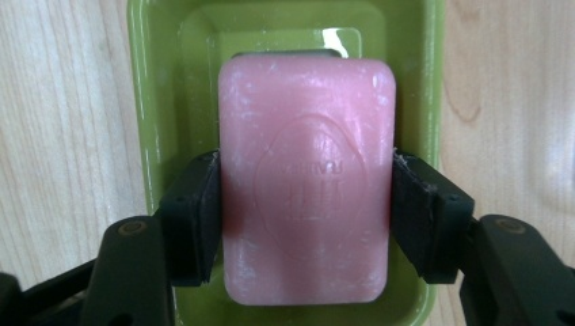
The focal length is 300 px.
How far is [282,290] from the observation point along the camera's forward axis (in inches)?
3.00

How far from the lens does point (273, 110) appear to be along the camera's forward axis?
0.224 ft

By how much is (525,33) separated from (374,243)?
0.117m

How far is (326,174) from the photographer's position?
69mm

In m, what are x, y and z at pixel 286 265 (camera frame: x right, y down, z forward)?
(0.000, 0.026, 0.074)

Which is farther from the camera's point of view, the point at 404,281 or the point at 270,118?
the point at 404,281

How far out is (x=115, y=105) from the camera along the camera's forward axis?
0.389 ft

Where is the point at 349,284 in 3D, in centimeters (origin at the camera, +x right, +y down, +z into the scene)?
(1.6, 3.1, 7.4)

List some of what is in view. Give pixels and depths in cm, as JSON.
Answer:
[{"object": "pink soap", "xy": [305, 177], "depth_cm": 7.0}, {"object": "green dish", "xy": [152, 102], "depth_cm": 8.5}]

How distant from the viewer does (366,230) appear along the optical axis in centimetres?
7.3

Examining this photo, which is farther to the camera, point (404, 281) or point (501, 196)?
point (501, 196)

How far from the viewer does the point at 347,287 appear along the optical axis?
0.242ft

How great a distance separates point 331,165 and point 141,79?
0.194ft

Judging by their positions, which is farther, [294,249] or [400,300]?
[400,300]

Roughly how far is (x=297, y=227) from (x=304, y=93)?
3.2cm

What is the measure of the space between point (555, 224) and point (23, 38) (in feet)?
0.779

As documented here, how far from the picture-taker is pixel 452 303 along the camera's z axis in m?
0.136

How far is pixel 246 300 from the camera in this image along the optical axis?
0.257 ft
